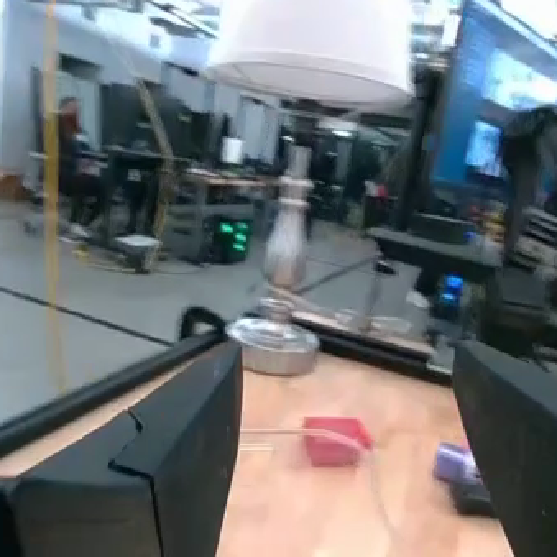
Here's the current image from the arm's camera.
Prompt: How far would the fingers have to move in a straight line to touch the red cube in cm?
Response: Approx. 41.3 cm

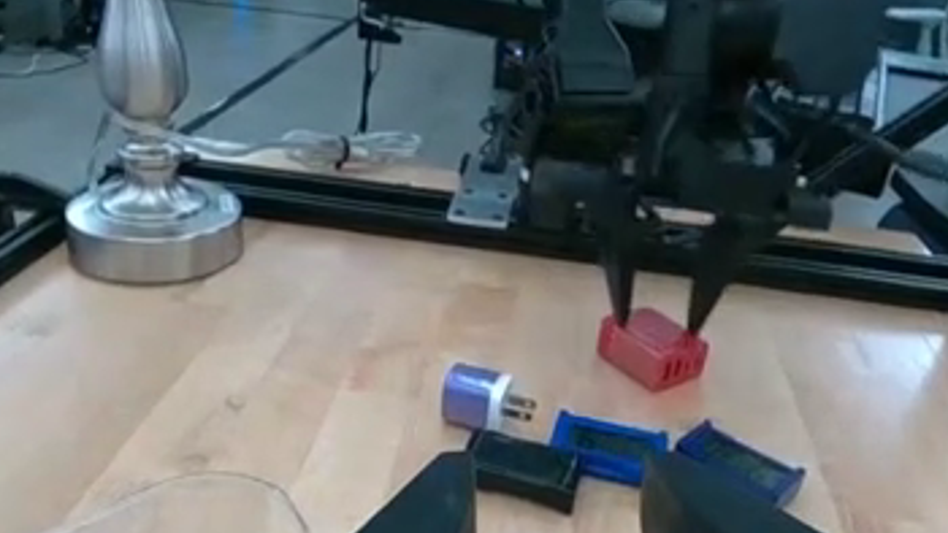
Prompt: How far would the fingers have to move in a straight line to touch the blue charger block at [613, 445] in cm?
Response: Approx. 37.5 cm

